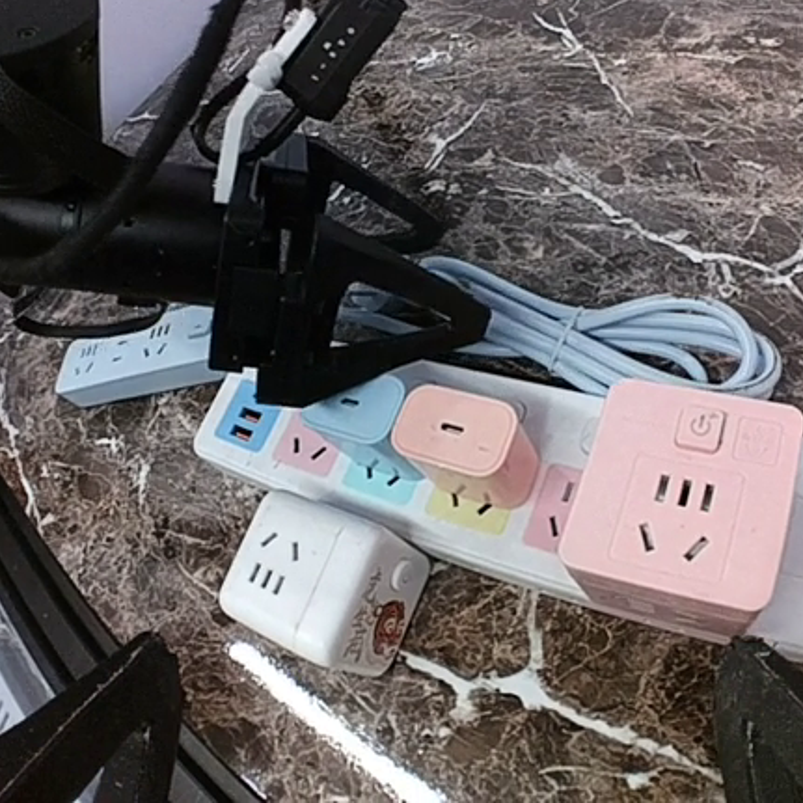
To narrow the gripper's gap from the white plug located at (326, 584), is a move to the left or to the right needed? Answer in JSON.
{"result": "left"}

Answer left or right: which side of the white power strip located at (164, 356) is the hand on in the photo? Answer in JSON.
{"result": "right"}

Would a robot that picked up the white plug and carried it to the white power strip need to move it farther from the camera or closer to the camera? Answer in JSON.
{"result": "farther"}

